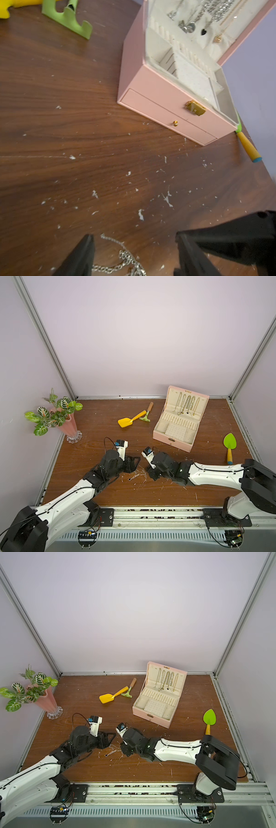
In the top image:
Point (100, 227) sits 167 mm from the camera.
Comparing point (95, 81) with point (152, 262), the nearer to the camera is point (152, 262).
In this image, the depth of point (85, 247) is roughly 74 mm.
